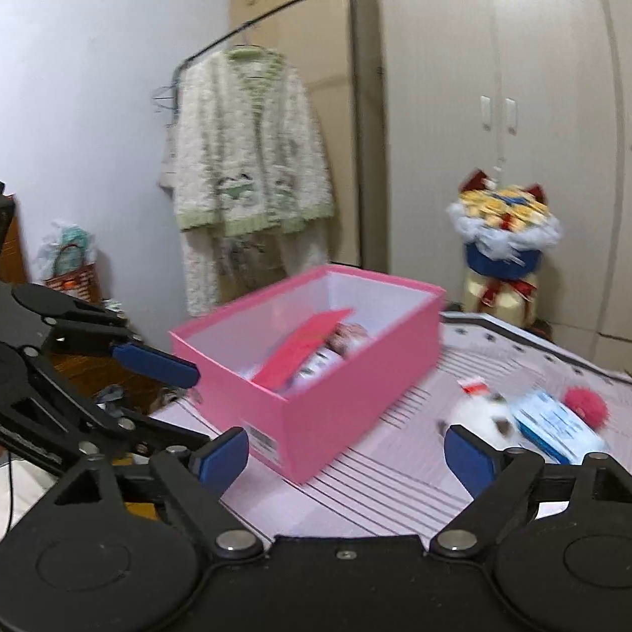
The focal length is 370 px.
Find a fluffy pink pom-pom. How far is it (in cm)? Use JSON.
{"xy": [586, 403], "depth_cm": 37.7}
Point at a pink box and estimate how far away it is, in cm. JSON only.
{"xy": [299, 430], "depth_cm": 31.4}
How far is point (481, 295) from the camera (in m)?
0.88
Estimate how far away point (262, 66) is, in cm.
96.7
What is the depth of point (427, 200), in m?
1.06
